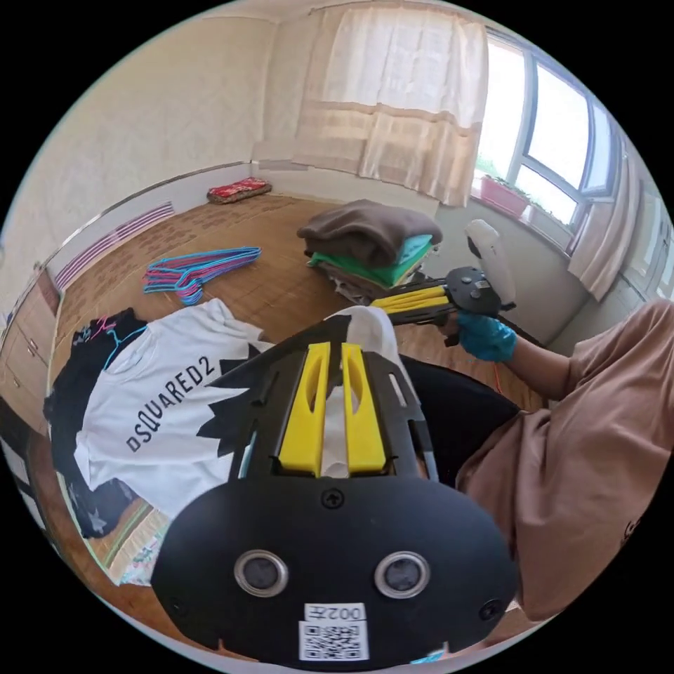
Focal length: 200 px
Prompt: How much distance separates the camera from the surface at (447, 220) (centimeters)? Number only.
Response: 134.8

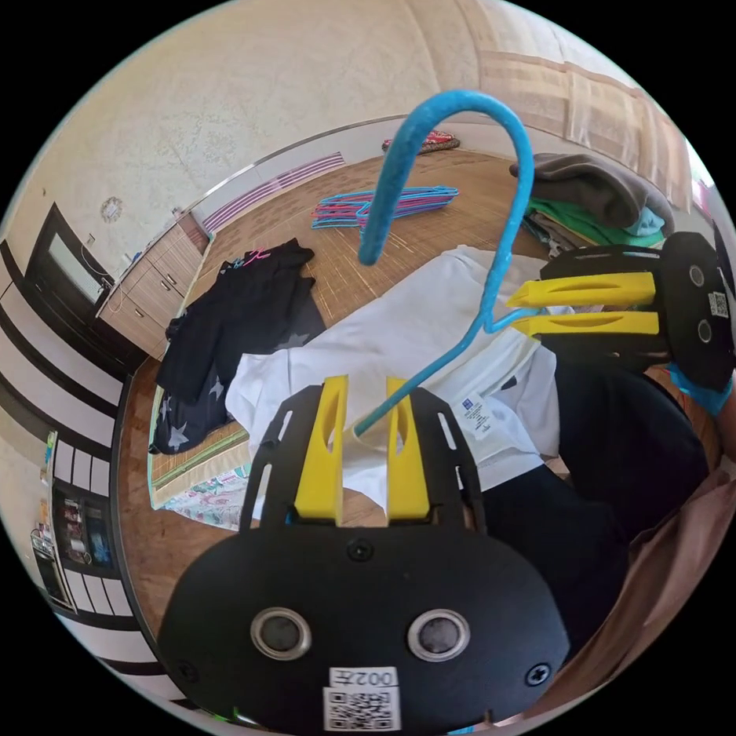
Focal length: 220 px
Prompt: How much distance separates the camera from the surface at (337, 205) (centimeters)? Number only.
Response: 67.1

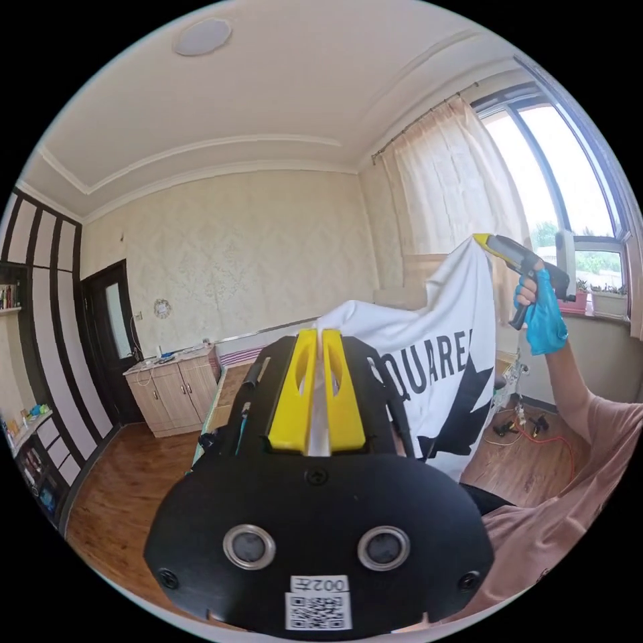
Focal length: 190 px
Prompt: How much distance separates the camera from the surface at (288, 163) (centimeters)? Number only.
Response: 229.0

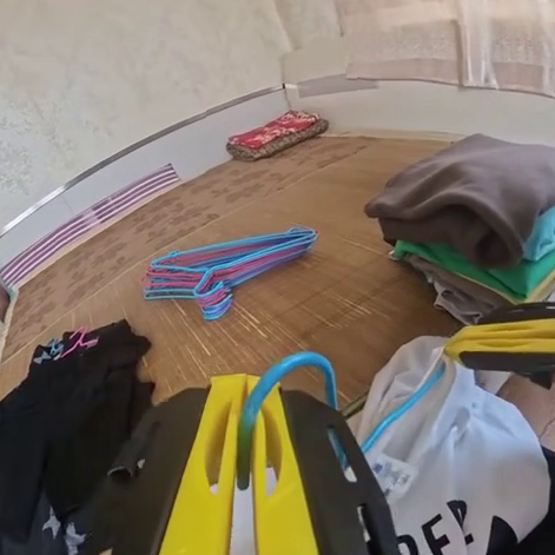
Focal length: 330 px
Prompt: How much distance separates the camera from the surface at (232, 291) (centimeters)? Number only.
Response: 89.1

